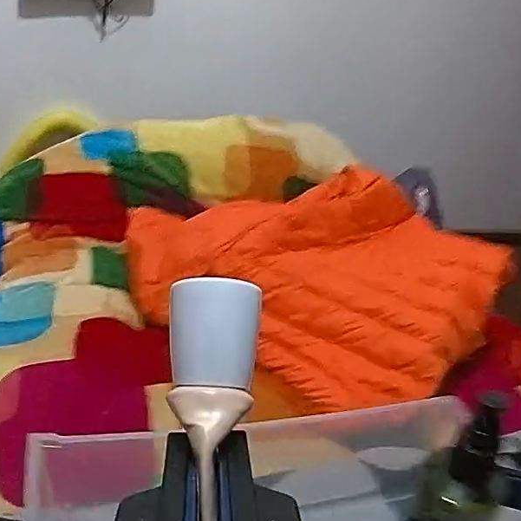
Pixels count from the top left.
[request] width of the white cap at (215, 333)? Reply in plain English.
[reply] Edge to edge, the white cap at (215, 333) spans 2.1 cm.
